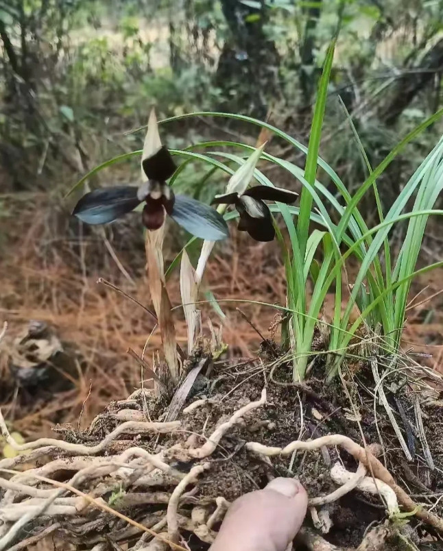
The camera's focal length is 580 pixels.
(1) I'd like to know the width of the dried leaf sheath @ (161, 299). Answer in a sentence.
Solution: The breadth of the dried leaf sheath @ (161, 299) is about 0.5 cm.
(2) Checking: how far is the dark purple flower @ (153, 202) from my camera right now? Answer in a sentence.
Solution: The depth of the dark purple flower @ (153, 202) is 16.8 cm.
(3) How long is the small twig @ (389, 409), as best you can tell? Answer in a sentence.
Solution: Measured along its longest side, the small twig @ (389, 409) is about 3.7 cm.
(4) How wide does the hand have to open to take the small twig @ (389, 409)? Answer in a sentence.
Solution: To fit around the small twig @ (389, 409), the fingers should spread 0.2 cm.
